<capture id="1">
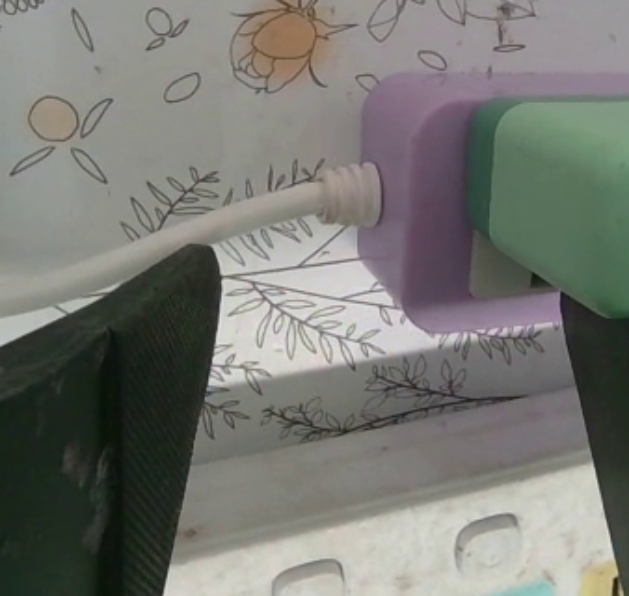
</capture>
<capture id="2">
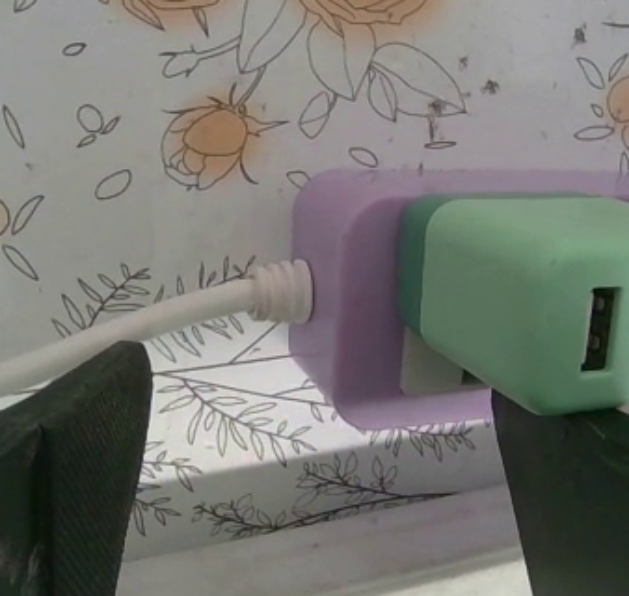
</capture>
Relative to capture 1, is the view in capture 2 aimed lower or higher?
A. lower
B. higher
B

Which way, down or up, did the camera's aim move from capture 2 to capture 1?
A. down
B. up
A

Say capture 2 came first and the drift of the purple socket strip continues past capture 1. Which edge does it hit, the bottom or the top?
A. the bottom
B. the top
B

